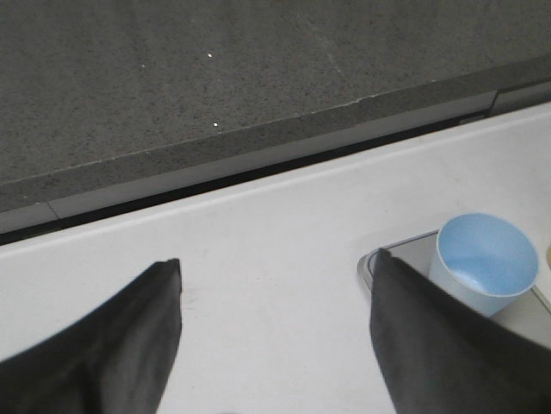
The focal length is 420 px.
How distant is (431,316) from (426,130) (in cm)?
55.1

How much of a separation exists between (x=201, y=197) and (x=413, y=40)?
348 millimetres

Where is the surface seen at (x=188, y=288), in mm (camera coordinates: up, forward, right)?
(-108, 454, -95)

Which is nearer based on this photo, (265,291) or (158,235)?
(265,291)

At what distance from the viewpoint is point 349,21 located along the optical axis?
0.600 meters

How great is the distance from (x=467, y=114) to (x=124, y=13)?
1.707 ft

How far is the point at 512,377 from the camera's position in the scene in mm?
62

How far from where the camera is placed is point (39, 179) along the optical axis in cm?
43.8

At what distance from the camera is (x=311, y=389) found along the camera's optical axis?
388 mm

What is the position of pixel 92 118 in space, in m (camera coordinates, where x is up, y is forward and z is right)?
(0.079, 0.488, -0.211)

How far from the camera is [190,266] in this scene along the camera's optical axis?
0.471 m

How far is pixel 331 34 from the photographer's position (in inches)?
22.88

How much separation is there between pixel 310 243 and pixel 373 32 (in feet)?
1.008

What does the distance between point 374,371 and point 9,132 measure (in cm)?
46.3

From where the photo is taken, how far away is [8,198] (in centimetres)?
44.5

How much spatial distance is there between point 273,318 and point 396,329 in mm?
347

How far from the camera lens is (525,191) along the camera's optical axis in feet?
1.694

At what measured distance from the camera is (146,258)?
1.570 ft

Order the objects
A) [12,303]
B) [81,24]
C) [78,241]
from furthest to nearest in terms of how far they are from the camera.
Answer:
1. [81,24]
2. [78,241]
3. [12,303]

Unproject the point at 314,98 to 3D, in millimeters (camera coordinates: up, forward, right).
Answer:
(104, 495, 45)

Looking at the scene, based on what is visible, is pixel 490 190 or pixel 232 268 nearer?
pixel 232 268

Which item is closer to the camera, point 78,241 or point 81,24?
point 78,241

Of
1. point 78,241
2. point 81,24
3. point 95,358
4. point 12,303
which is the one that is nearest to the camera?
point 95,358
